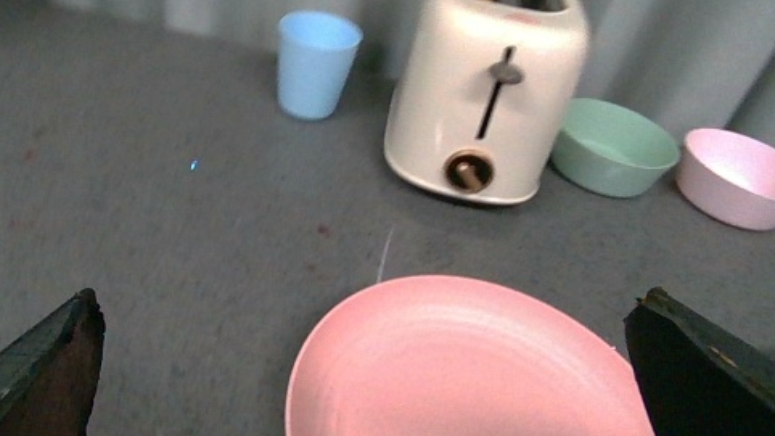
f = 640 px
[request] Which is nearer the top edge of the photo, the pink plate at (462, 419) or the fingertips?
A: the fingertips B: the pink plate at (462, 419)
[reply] A
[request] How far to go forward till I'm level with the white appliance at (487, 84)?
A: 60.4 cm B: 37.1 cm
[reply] B
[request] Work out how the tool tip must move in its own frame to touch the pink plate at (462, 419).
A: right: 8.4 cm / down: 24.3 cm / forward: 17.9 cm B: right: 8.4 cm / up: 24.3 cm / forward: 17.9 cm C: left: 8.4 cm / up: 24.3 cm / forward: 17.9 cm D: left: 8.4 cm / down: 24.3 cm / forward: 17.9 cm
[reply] A
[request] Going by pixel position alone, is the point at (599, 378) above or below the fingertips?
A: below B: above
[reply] A
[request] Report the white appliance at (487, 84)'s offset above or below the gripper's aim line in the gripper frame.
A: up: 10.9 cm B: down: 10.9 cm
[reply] B
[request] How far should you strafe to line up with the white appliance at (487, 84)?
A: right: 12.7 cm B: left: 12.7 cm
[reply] A
